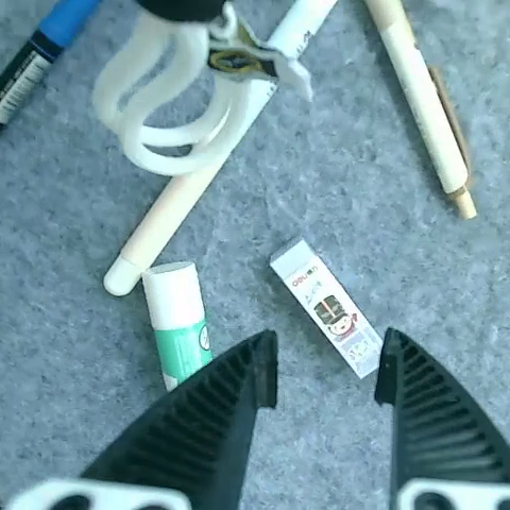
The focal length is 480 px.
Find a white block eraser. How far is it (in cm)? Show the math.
Pixel: (321, 301)
Opposite edges: (313, 320), (348, 293)
Span in pixels = sqrt((348 - 313)^2 + (320 - 293)^2) = 44 px
Real span ≈ 1.7 cm
Distance = focal length * real span / span in pixels = 480 * 1.7 / 44 = 18.5 cm
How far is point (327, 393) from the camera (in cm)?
20.7
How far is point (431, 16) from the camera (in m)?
0.18
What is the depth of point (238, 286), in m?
0.20
